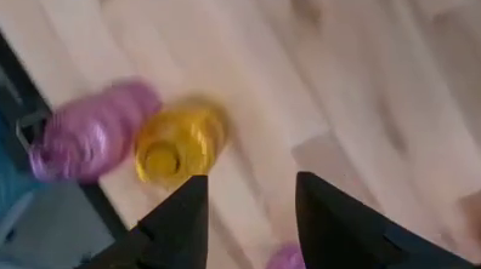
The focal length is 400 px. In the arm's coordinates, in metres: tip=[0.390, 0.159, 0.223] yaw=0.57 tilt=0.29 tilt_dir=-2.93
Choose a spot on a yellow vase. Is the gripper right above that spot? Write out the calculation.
Yellow vase: pixel (181, 136)
Going straight down, the gripper lands at: (305, 77)
Offset right in the image ~ -0.078 m
Offset up in the image ~ -0.033 m
Image right, in the arm's axes = (cos(yaw), sin(yaw)) = (cos(0.57), sin(0.57)) = (0.842, 0.540)
Image up, in the arm's axes = (-sin(yaw), cos(yaw)) = (-0.540, 0.842)
Move = offset right * image right + offset up * image up = -0.078 * (0.842, 0.540) + (-0.033) * (-0.540, 0.842) = (-0.048, -0.070) m
New position = tip + move = (0.390, 0.159) + (-0.048, -0.070) = (0.342, 0.089) m
Length of the move = sqrt((-0.048)**2 + (-0.070)**2) = 0.085 m
Lined up (within 0.02 m)? 0.085 >= 0.02, so no
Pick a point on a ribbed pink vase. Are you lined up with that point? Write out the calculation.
Ribbed pink vase: pixel (81, 148)
Going straight down, the gripper lands at: (305, 77)
Offset right in the image ~ -0.142 m
Offset up in the image ~ -0.041 m
Image right, in the arm's axes = (cos(yaw), sin(yaw)) = (cos(0.57), sin(0.57)) = (0.842, 0.540)
Image up, in the arm's axes = (-sin(yaw), cos(yaw)) = (-0.540, 0.842)
Move = offset right * image right + offset up * image up = -0.142 * (0.842, 0.540) + (-0.041) * (-0.540, 0.842) = (-0.097, -0.111) m
New position = tip + move = (0.390, 0.159) + (-0.097, -0.111) = (0.293, 0.048) m
Length of the move = sqrt((-0.097)**2 + (-0.111)**2) = 0.147 m
Lined up (within 0.02 m)? 0.147 >= 0.02, so no
